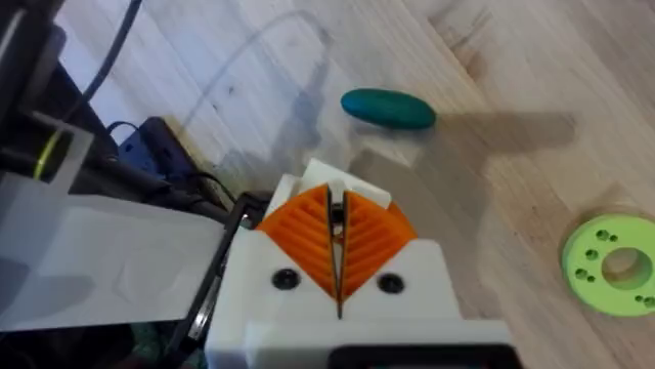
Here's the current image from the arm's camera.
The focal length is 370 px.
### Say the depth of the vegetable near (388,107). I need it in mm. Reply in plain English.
Maybe 344 millimetres.

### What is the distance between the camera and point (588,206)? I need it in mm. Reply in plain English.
I'd say 340 millimetres.

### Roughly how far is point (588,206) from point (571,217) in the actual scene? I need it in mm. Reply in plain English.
My estimate is 17 millimetres.

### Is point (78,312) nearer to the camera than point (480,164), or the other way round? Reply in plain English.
The closer one is point (78,312).

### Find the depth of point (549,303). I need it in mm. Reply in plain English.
Point (549,303) sits about 358 millimetres away.

